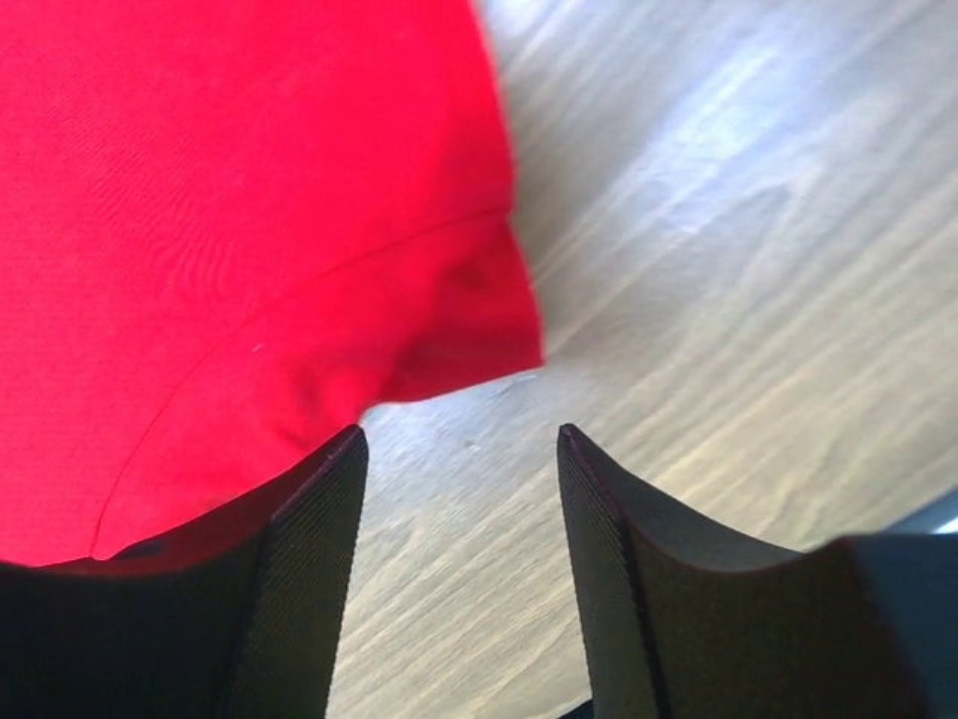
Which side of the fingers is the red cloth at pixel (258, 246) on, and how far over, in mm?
From here, 54 mm to the left.
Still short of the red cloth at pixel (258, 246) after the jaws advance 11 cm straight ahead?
no
